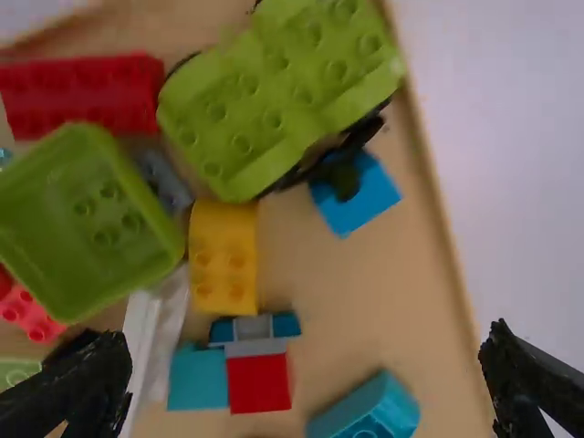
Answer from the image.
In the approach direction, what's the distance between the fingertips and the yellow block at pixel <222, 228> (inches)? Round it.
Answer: About 3 in, forward only.
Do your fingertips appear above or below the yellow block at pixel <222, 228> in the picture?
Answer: The fingertips appear below the yellow block at pixel <222, 228> in the picture.
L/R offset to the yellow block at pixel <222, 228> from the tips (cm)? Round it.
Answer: Estimate: 4 cm to the left.
